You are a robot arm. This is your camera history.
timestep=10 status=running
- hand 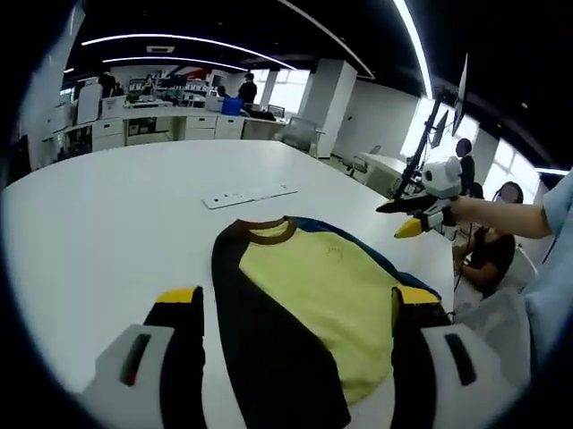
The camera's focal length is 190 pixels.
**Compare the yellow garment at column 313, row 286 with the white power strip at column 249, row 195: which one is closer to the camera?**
The yellow garment

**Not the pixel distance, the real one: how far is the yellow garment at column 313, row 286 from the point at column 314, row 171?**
629 millimeters

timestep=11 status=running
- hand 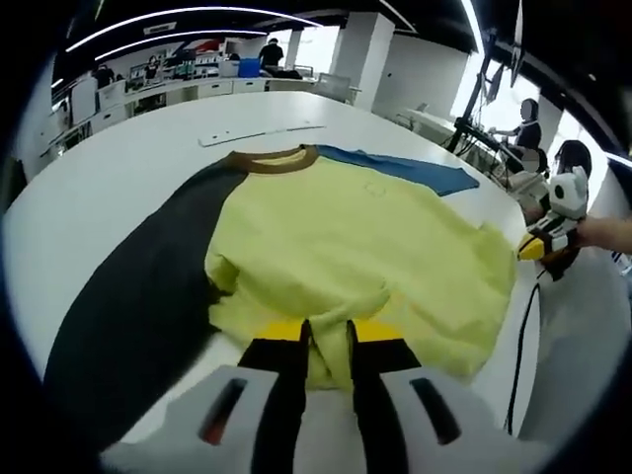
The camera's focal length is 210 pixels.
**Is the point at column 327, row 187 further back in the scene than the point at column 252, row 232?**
Yes

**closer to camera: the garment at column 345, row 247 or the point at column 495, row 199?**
The garment at column 345, row 247

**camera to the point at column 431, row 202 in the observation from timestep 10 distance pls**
308 millimeters

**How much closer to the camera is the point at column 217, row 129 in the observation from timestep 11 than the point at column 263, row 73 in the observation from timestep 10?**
4956 millimeters

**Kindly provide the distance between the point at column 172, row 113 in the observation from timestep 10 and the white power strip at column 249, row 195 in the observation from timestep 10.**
2060 millimeters

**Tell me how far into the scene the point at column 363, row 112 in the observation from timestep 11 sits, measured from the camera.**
730 millimeters

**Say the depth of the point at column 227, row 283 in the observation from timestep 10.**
237 millimeters

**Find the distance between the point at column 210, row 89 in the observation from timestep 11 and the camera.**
1467 millimeters

